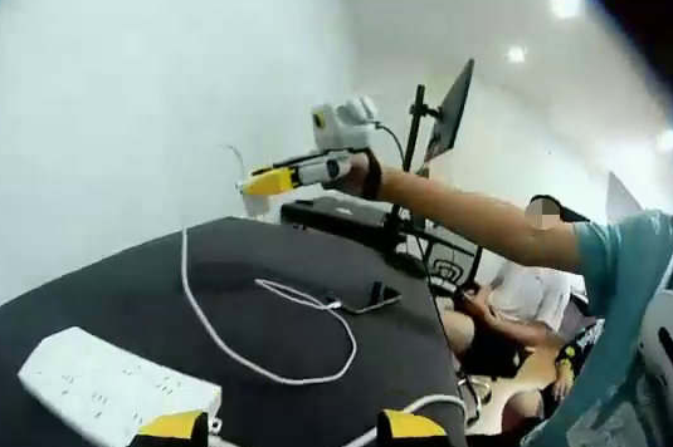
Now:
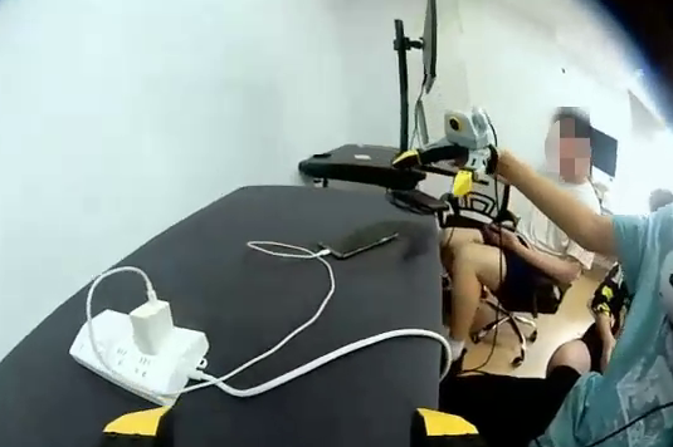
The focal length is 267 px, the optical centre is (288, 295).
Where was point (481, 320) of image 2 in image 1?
hidden
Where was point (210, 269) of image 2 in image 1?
[206, 301]
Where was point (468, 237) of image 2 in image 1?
[443, 305]
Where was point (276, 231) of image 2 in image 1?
[276, 272]
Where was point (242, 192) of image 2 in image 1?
[229, 223]
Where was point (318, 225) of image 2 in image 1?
[322, 273]
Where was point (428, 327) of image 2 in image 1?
[450, 392]
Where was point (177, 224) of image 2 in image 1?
[159, 240]
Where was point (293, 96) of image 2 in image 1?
[294, 135]
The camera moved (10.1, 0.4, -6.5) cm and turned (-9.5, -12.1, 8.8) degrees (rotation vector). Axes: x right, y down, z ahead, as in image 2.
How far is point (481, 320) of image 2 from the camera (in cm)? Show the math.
In image 1: hidden, so can't triangulate
Estimated depth ≈ 125.0 cm
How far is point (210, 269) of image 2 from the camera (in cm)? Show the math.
In image 1: (206, 301)
Lens distortion: small
Corrected for the turn = (206, 301) rotated by (9.5, 12.1, -8.8) degrees = (263, 265)
Disparity in x = 263 − 210 = 53 px
Pixels from centre = 263 − 288 = -25 px
Depth = (focal length × move right − pixels from centre × move ahead) / disparity = (267 × 10.1 − (-25) × (-6.5)) / 53 = (2696.7 − 162.5) / 53 = 2534.2 / 53 = 47.8 cm
